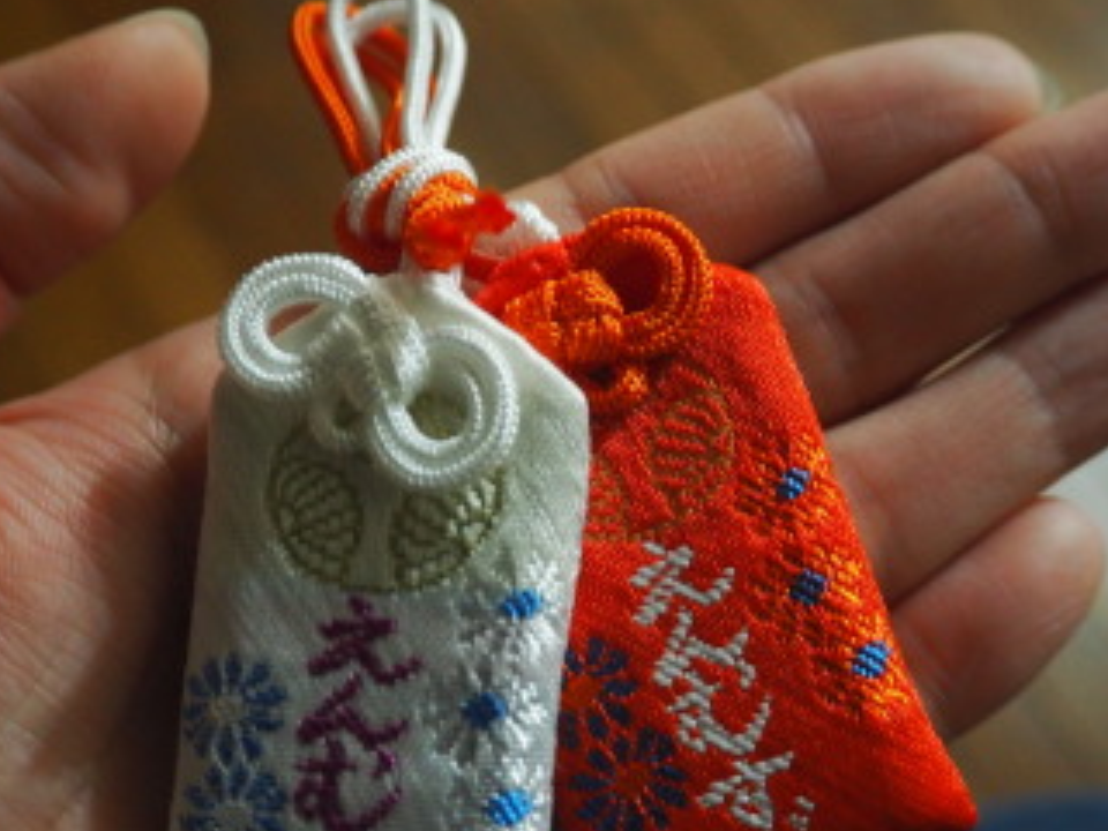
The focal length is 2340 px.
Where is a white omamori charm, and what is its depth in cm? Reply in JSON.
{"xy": [372, 645], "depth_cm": 19.3}
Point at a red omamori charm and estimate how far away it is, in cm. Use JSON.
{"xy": [715, 604], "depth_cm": 19.8}
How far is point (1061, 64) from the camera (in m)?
0.294
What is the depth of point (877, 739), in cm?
19.5
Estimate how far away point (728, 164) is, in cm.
23.1
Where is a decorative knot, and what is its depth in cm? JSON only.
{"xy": [607, 299], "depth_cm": 19.8}
